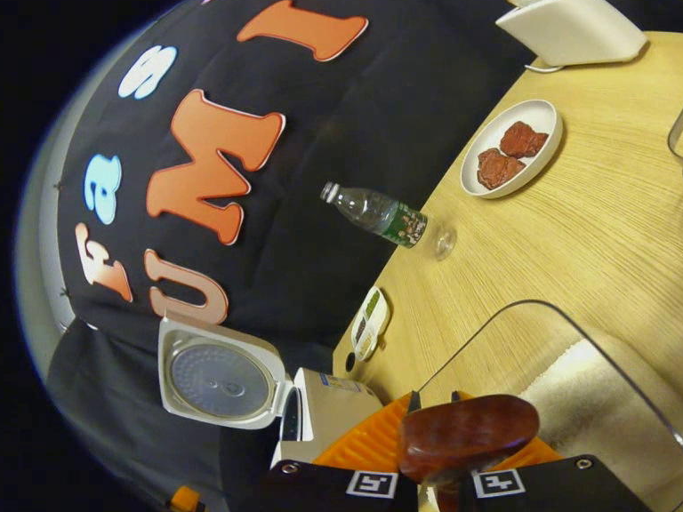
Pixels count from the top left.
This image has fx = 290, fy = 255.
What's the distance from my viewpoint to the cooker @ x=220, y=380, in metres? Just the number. 0.431
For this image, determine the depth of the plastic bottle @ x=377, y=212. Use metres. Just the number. 0.405
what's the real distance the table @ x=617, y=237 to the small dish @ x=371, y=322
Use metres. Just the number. 0.535
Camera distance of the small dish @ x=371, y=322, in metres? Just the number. 0.628
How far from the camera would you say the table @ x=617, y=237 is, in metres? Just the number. 0.159
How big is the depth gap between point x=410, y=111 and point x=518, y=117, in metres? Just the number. 0.186
